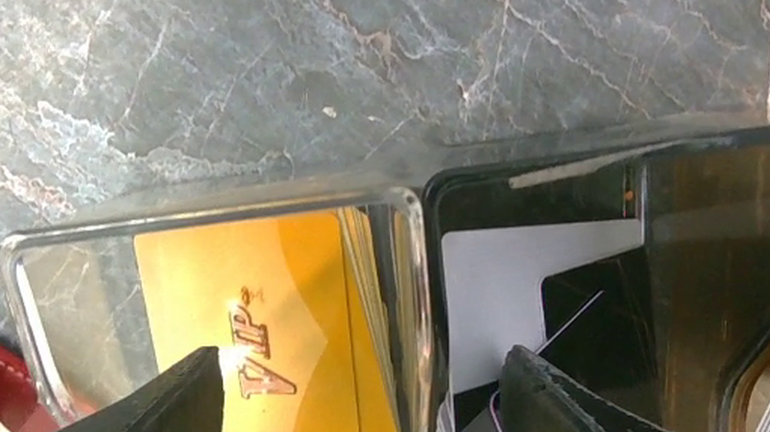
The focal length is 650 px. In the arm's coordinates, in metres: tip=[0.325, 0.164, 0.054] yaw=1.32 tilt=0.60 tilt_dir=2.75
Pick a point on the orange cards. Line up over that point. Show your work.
Orange cards: pixel (275, 313)
Spot straight below the gripper: (351, 312)
Offset right in the picture ~ -0.021 m
Offset up in the picture ~ 0.000 m
Picture right, in the arm's axes = (cos(yaw), sin(yaw)) = (cos(1.32), sin(1.32)) = (0.248, 0.969)
Picture up, in the arm's axes = (-sin(yaw), cos(yaw)) = (-0.969, 0.248)
Move = offset right * picture right + offset up * picture up = -0.021 * (0.248, 0.969) + 0.000 * (-0.969, 0.248) = (-0.005, -0.020) m
Goal = tip + move = (0.325, 0.164) + (-0.005, -0.020) = (0.320, 0.144) m
Distance to move = sqrt((-0.005)**2 + (-0.020)**2) = 0.021 m
Lined up already (within 0.02 m)? 0.021 >= 0.02, so no
